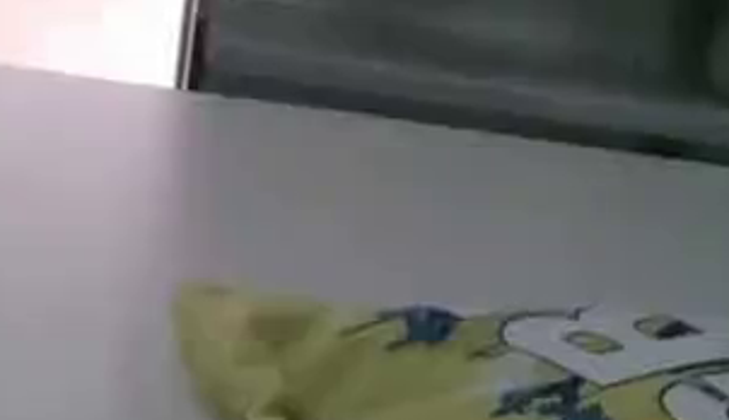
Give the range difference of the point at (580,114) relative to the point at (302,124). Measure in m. 0.681 meters
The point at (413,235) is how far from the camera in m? 0.416 meters
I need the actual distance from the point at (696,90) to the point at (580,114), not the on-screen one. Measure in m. 0.373 meters
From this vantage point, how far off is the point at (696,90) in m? 1.515 meters
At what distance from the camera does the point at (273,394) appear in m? 0.243 meters
